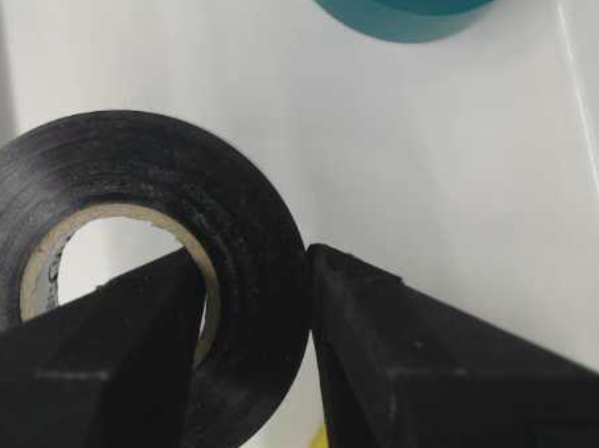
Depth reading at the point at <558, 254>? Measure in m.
It's 0.250 metres away.
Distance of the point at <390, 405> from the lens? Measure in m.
Somewhere near 0.093 metres.
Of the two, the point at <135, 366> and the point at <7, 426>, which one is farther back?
The point at <135, 366>.
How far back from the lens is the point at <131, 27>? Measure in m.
Its depth is about 0.235 metres.
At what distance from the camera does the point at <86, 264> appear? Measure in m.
Approximately 0.220 metres.
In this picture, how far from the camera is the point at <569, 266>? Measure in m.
That's 0.250 metres.
